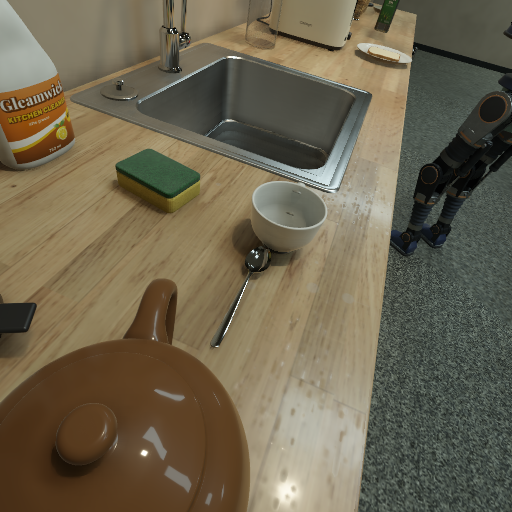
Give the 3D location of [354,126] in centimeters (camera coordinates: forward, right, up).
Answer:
(69.2, 21.3, 28.0)

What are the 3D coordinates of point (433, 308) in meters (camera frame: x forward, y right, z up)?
(1.603, 0.888, -0.263)

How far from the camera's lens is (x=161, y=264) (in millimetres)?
354

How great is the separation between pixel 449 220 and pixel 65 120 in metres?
1.950

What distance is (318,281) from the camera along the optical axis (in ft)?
1.229

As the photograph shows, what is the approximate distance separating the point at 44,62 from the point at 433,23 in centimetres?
724.3

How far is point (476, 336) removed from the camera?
60.10 inches

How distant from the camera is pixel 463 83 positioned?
4723mm

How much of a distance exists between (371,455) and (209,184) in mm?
1110

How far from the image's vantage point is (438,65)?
17.233ft

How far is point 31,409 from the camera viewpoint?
0.133 metres

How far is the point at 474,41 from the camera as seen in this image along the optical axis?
552.6 centimetres

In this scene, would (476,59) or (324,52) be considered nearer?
(324,52)

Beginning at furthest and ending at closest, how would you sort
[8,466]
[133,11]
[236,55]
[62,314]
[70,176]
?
1. [236,55]
2. [133,11]
3. [70,176]
4. [62,314]
5. [8,466]

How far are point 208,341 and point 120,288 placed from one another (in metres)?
0.107

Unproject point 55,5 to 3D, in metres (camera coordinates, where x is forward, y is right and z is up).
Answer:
(0.519, -0.325, 0.406)

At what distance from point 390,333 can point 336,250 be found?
121.2 cm

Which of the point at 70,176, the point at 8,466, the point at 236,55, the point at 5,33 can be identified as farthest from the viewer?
the point at 236,55

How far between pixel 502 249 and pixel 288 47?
1880mm

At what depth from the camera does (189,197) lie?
427 millimetres

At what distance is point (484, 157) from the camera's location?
5.194ft

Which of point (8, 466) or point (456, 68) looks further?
point (456, 68)

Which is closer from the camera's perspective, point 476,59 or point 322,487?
point 322,487
